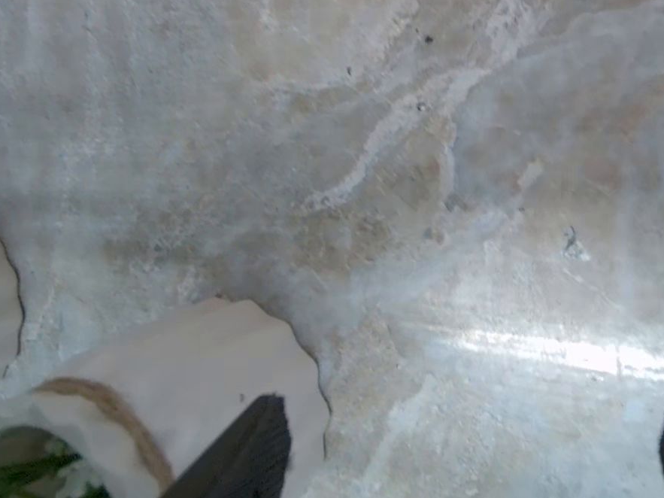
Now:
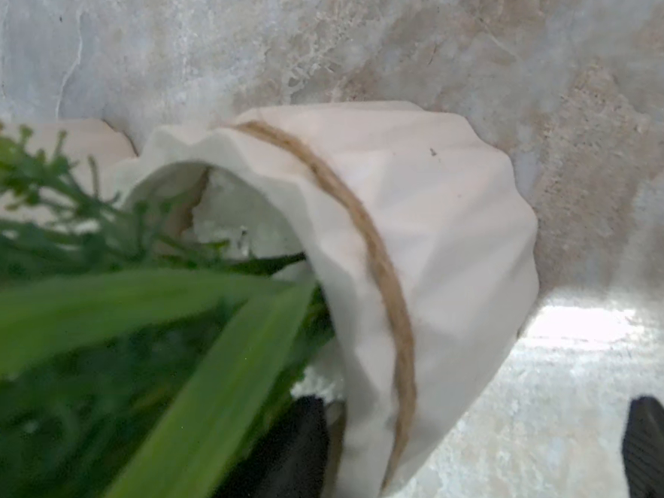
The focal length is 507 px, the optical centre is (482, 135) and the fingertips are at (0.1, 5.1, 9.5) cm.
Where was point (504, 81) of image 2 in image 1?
[317, 305]
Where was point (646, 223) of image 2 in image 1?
[395, 430]
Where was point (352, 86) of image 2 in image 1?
[205, 268]
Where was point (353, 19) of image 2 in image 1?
[213, 218]
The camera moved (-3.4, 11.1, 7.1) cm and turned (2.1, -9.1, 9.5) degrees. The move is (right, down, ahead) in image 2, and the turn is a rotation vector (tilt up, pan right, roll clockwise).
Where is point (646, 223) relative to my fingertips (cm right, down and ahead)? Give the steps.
Same point in image 1: (395, 430)
Lens distortion: small, but non-square pixels can throw off triangulation
Depth by eye ≈ 15.9 cm
Right of the camera ≈ 5.2 cm
Down from the camera ≈ 2.6 cm
From the fingertips = (right, down, depth) − fingertips = (5.2, 2.6, 15.9) − (0.1, 5.1, 9.5) = (5.1, -2.5, 6.4) cm
If I closed now, would that point be between the fingertips? no
